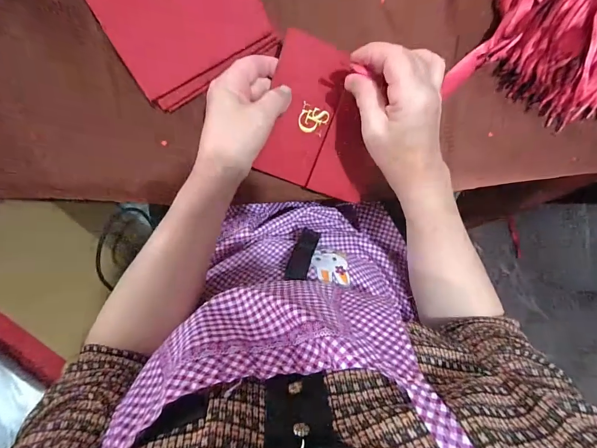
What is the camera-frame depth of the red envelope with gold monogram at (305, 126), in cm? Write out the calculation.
Opposite edges: (335, 47), (302, 187)
Physical size across the line of sight ≈ 15.1 cm
Apparent size = √((335 - 302)² + (187 - 47)²) = 144 px
Focal length ≈ 320 px
Depth = focal length · physical size / apparent size = 320 · 15.1 / 144 = 33.6 cm
